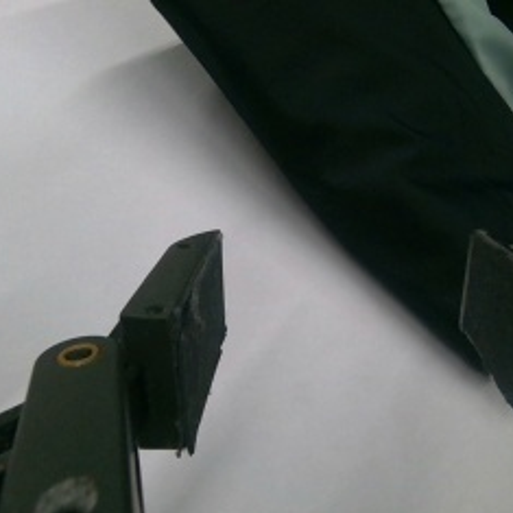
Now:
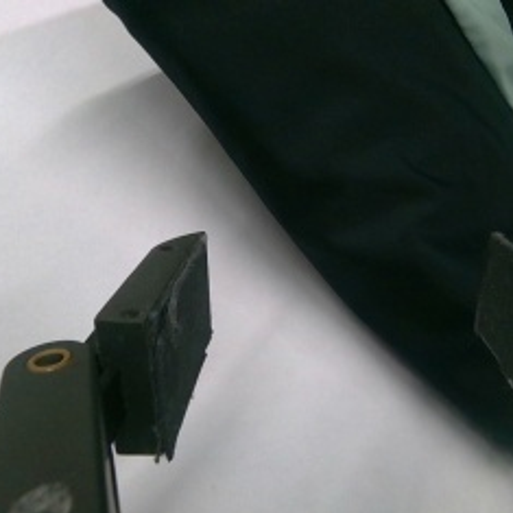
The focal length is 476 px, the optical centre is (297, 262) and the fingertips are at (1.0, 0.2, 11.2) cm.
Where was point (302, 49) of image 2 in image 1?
[303, 16]
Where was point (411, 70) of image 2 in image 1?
[397, 37]
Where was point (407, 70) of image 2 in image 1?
[393, 37]
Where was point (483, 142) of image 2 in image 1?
[461, 102]
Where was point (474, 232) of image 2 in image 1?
[454, 180]
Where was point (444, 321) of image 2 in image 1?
[423, 249]
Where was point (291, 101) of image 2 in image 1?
[293, 62]
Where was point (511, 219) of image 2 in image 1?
[487, 173]
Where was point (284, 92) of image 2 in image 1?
[288, 54]
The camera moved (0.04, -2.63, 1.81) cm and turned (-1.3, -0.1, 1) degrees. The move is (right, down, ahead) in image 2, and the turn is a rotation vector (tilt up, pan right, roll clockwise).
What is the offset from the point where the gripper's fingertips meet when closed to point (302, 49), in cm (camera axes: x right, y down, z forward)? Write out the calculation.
Same point in image 1: (303, 16)
Lens distortion: small
Without the rotation = (303, 16) rotated by (1.3, 0.1, -1) degrees = (299, 2)
Disparity in y = 2 − 49 = -47 px
Pixels from centre = 2 − 262 = -260 px
Depth = (focal length × move down − pixels from centre × move ahead) / disparity = (476 × (-2.63) − (-260) × 1.81) / (-47) = (-1251.88 − (-470.6)) / (-47) = -781.28 / (-47) = 16.6 cm
Right of the camera = (x − centre x) × depth / focal length = (302 − 297) × 16.6 / 476 = 0.2 cm
Down from the camera = (y − centre y) × depth / focal length = (49 − 262) × 16.6 / 476 = -7.4 cm
From the fingertips = (right, down, depth) − fingertips = (0.2, -7.4, 16.6) − (1.0, 0.2, 11.2) = (-0.8, -7.6, 5.4) cm
Would the fingertips close on that exact spot? no
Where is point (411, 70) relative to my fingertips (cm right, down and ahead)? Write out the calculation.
Same point in image 1: (397, 37)
Lens distortion: small
Without the rotation = (397, 37) rotated by (1.3, 0.1, -1) degrees = (395, 22)
Disparity in y = 22 − 70 = -48 px
Pixels from centre = 22 − 262 = -240 px
Depth = (focal length × move down − pixels from centre × move ahead) / disparity = (476 × (-2.63) − (-240) × 1.81) / (-48) = (-1251.88 − (-434.4)) / (-48) = -817.48 / (-48) = 17.0 cm
Right of the camera = (x − centre x) × depth / focal length = (411 − 297) × 17.0 / 476 = 4.1 cm
Down from the camera = (y − centre y) × depth / focal length = (70 − 262) × 17.0 / 476 = -6.9 cm
From the fingertips = (right, down, depth) − fingertips = (4.1, -6.9, 17.0) − (1.0, 0.2, 11.2) = (3.1, -7.1, 5.8) cm
Would the fingertips close on that exact spot? no
